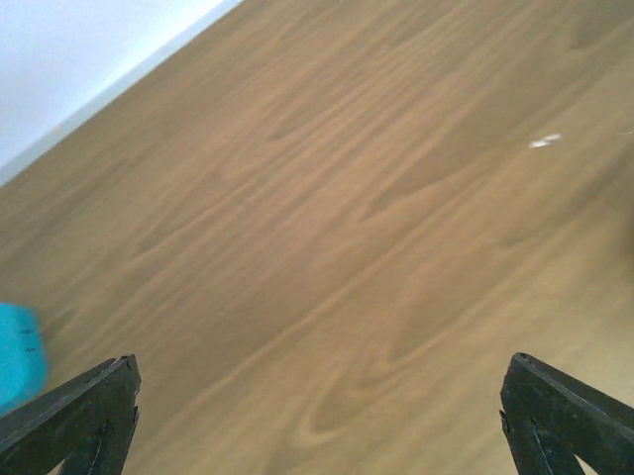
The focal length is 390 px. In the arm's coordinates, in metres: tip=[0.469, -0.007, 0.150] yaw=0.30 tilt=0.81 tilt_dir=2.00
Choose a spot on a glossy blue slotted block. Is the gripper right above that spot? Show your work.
Glossy blue slotted block: at (23, 358)
Spot straight below the gripper: (353, 383)
Gap right in the picture ≈ -0.201 m
Gap up in the picture ≈ 0.016 m
Picture right, in the arm's axes = (cos(yaw), sin(yaw)) = (cos(0.30), sin(0.30)) = (0.955, 0.296)
Picture up, in the arm's axes = (-sin(yaw), cos(yaw)) = (-0.296, 0.955)
Move = gap right * picture right + gap up * picture up = -0.201 * (0.955, 0.296) + 0.016 * (-0.296, 0.955) = (-0.197, -0.044) m
Target = tip + move = (0.469, -0.007) + (-0.197, -0.044) = (0.272, -0.051) m
Distance to move = sqrt((-0.197)^2 + (-0.044)^2) = 0.202 m
Lined up (within 0.02 m)? 0.202 >= 0.02, so no
